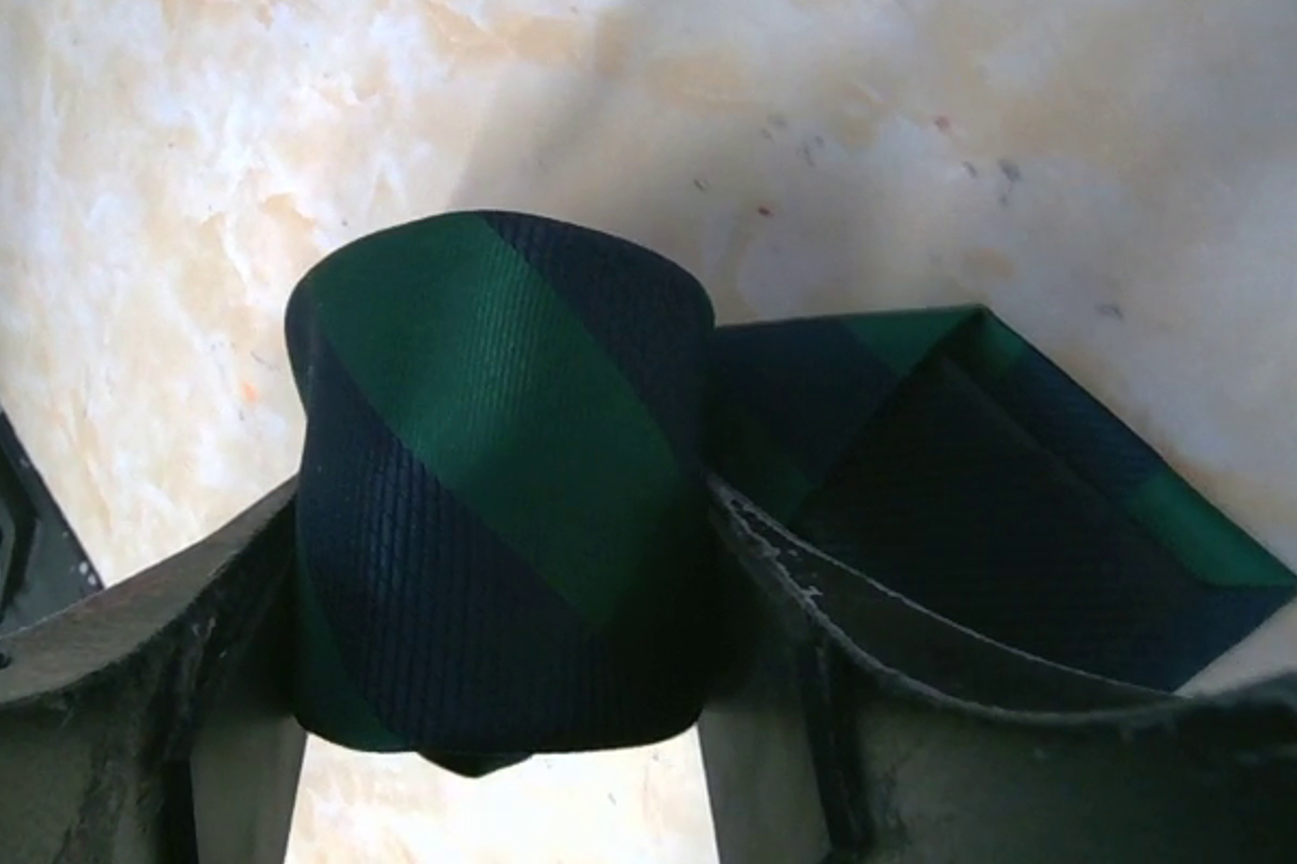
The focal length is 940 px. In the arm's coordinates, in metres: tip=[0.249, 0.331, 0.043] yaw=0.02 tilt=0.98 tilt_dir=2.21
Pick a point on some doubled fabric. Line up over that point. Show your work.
Doubled fabric: pixel (533, 395)
Spot straight below the gripper: (615, 453)
Gap right in the image ≈ 0.030 m (measured parallel to the ground, though from here the point appears left of the landing spot)
Gap up in the image ≈ 0.021 m
Image right, in the arm's axes = (cos(yaw), sin(yaw)) = (cos(0.02), sin(0.02)) = (1.000, 0.020)
Image up, in the arm's axes = (-sin(yaw), cos(yaw)) = (-0.020, 1.000)
Move = gap right · image right + gap up · image up = 0.030 · (1.000, 0.020) + 0.021 · (-0.020, 1.000) = (0.030, 0.022) m
New position = tip + move = (0.249, 0.331) + (0.030, 0.022) = (0.279, 0.353) m
Length of the move = √(0.030² + 0.022²) = 0.037 m
Already lined up (within 0.02 m)? 0.037 ≥ 0.02, so no
